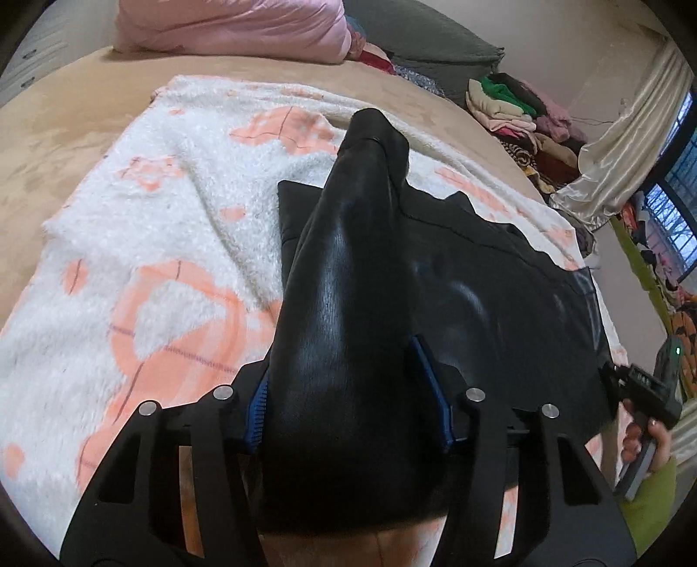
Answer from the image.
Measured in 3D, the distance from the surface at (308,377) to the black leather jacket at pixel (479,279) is 0.163 m.
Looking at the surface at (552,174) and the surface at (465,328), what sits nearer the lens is the surface at (465,328).
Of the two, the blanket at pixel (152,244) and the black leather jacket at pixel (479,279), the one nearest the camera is the blanket.
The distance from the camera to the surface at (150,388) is 0.096 m.
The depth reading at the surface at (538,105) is 1.095 m.
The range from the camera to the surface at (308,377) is 0.088 m.
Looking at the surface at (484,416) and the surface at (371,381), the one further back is the surface at (371,381).
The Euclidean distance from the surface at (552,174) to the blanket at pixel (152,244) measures 2.009 m.
